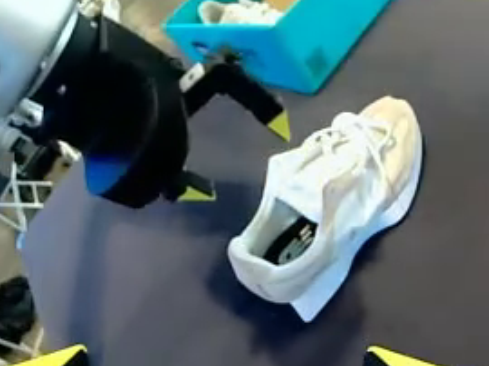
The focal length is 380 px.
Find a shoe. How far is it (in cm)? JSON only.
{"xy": [345, 185], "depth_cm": 34.7}
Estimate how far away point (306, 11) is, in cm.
49.7
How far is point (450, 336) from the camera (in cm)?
30.8
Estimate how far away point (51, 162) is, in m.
3.440
